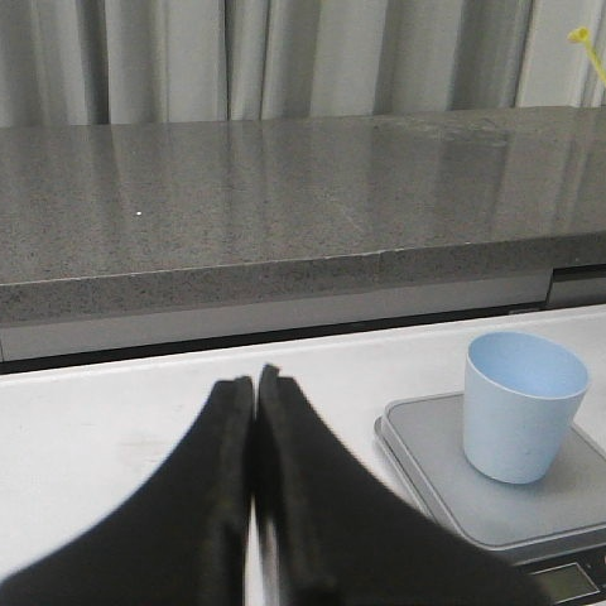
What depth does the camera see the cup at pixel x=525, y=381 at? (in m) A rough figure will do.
Roughly 0.43m.
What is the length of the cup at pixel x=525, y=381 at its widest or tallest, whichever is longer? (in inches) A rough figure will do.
4in or so.
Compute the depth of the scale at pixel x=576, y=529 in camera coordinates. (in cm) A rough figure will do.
Depth: 39cm.
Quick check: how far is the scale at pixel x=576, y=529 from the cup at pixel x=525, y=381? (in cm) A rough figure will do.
Roughly 10cm.
